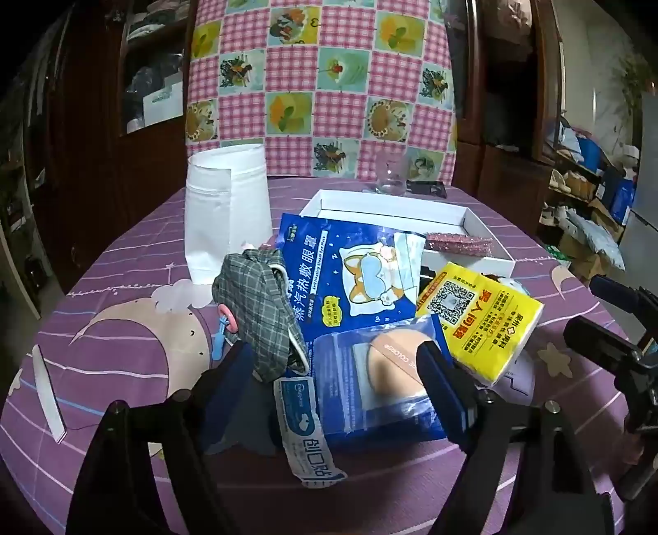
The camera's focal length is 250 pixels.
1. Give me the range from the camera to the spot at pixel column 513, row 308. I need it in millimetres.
approx. 146mm
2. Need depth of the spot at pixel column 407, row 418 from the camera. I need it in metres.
approx. 0.132m
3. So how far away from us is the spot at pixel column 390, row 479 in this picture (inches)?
approx. 4.3in
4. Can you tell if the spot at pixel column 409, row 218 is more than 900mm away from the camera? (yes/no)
no
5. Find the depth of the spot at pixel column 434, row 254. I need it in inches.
approx. 9.6in
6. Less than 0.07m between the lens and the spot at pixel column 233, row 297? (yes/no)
no
